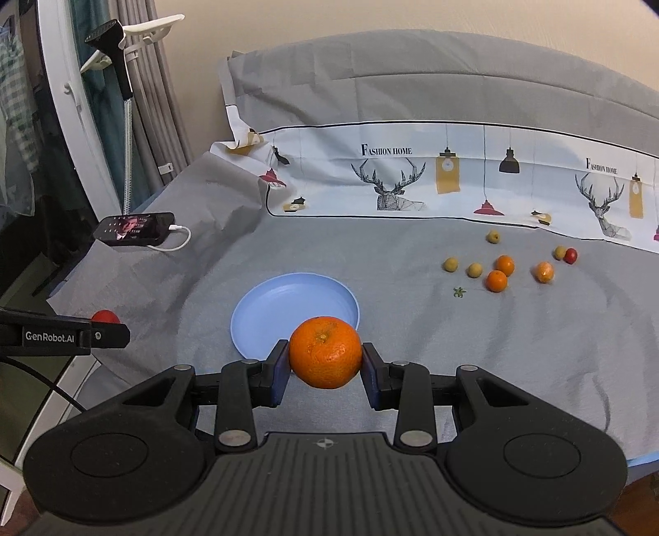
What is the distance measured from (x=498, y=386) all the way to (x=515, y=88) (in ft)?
2.577

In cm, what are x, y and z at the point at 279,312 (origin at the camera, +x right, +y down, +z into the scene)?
(-7.7, 5.7, 49.6)

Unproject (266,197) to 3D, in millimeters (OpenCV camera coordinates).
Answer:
(-139, -182, 687)

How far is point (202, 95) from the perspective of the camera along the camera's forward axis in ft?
3.052

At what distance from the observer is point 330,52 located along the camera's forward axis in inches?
24.80

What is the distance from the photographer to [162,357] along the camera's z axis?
406 millimetres

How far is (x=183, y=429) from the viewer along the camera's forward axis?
5.7 centimetres

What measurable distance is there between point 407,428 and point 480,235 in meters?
0.630

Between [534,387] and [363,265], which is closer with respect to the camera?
[534,387]

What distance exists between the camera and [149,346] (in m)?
0.392

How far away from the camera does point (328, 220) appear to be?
0.707 m

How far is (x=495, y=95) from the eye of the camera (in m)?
0.564

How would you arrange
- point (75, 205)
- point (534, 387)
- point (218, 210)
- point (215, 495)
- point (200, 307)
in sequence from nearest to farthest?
point (215, 495), point (534, 387), point (200, 307), point (218, 210), point (75, 205)

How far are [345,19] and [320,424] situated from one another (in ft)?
3.192

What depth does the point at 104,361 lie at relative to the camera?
332 mm

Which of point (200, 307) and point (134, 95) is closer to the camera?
point (200, 307)

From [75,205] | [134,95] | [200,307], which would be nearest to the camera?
[200,307]

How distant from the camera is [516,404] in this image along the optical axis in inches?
2.70

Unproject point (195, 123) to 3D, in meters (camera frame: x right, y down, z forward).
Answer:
(-0.506, -0.592, 1.014)

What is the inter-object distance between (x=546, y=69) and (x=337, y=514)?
2.929ft

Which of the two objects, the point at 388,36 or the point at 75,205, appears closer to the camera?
the point at 388,36

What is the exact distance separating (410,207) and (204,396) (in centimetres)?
69.2

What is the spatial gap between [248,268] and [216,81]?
77.4 cm
